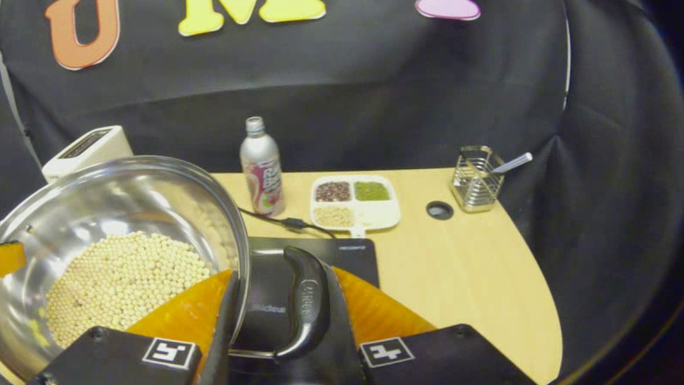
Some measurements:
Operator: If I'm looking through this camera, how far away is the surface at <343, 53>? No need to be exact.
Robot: Approximately 57 cm.
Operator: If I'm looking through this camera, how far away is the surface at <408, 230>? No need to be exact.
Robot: Approximately 47 cm.
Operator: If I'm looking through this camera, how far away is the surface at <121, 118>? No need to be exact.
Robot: Approximately 58 cm.
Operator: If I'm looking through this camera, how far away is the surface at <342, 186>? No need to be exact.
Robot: Approximately 55 cm.
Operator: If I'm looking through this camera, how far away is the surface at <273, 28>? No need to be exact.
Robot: Approximately 52 cm.
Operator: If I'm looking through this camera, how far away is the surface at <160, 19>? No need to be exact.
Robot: Approximately 44 cm.
